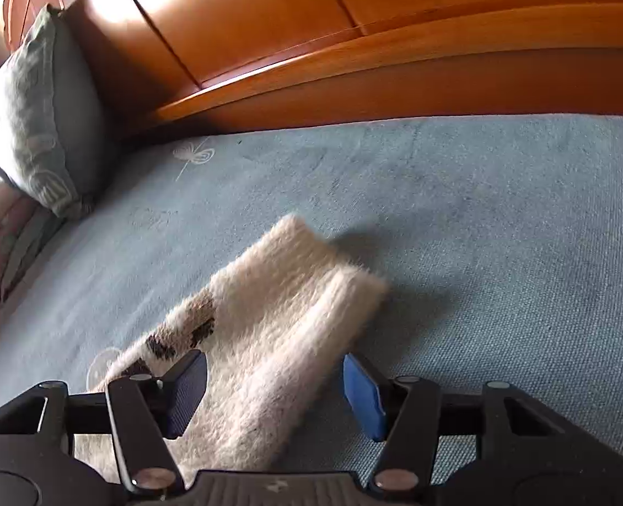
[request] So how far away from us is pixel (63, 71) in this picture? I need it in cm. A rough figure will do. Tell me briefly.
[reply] About 53 cm from the camera.
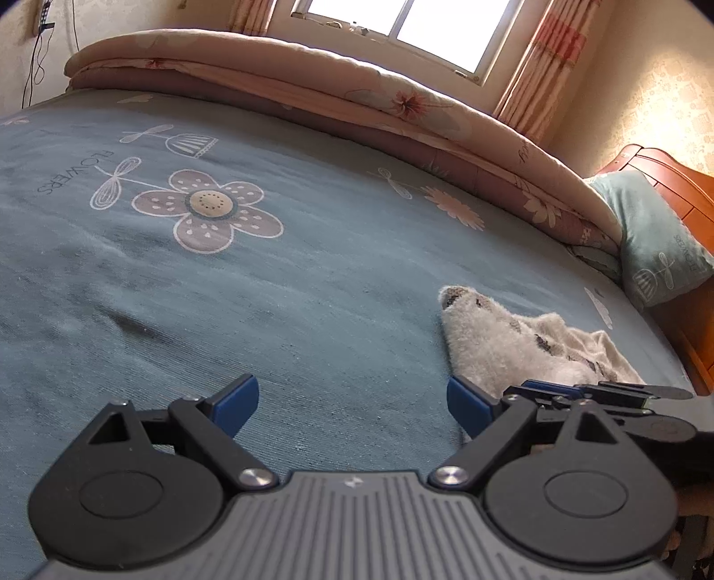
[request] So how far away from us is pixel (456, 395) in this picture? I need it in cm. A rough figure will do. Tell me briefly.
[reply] About 14 cm from the camera.
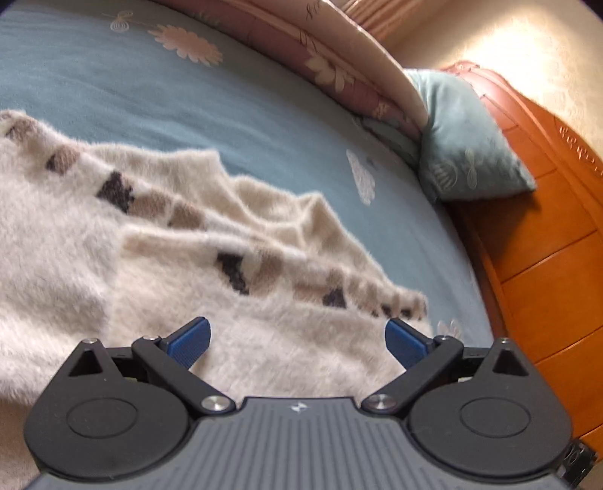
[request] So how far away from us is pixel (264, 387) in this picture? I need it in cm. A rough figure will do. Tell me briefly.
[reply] About 15 cm from the camera.
